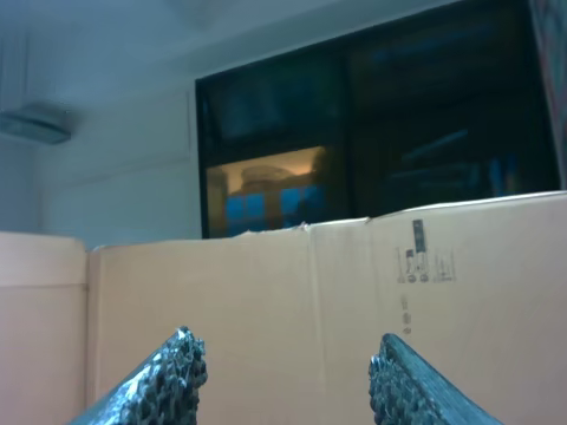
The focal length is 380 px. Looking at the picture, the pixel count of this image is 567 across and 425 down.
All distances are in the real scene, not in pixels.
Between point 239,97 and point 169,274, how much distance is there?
8.183ft

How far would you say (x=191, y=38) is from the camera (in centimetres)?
312.0

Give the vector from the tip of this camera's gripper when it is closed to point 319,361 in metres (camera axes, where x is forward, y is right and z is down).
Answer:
(0.731, 0.076, 0.289)

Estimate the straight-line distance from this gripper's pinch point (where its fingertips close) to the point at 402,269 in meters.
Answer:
0.726

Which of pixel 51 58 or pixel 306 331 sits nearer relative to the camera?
pixel 306 331

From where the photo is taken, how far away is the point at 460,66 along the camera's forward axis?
2.444 meters

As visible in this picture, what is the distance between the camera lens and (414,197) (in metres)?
2.522

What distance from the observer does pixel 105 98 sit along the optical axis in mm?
3952

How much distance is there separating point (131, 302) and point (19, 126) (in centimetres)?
385.0

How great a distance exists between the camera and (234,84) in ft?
10.819

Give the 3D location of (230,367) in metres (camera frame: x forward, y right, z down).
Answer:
(0.920, -0.125, 0.372)

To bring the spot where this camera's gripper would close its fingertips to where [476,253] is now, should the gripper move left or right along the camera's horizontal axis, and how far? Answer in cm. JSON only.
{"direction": "right", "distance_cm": 36.5}

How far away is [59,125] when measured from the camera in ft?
13.623

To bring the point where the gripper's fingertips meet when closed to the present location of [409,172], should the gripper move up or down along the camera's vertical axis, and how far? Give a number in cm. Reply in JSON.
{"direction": "up", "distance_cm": 30.0}

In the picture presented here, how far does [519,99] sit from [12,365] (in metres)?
2.696

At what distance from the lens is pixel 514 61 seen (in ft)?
7.517

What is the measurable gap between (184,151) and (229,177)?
1.701ft

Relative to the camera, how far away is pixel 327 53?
2912mm

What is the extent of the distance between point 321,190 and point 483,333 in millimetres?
2177

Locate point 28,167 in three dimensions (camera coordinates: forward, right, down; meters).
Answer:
(4.214, -2.769, -0.495)

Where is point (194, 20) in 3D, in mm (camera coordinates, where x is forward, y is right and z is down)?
(2958, -687, -1483)

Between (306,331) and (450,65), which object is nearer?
(306,331)

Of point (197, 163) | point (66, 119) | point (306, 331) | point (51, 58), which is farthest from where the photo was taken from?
point (66, 119)

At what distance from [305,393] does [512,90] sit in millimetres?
2287

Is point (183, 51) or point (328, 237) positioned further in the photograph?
point (183, 51)

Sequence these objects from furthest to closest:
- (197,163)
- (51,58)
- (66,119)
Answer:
(66,119), (51,58), (197,163)

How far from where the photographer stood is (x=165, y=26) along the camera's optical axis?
10.022ft
